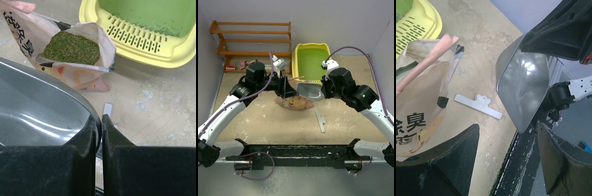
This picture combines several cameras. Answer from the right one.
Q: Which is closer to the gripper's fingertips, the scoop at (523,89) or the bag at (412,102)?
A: the scoop
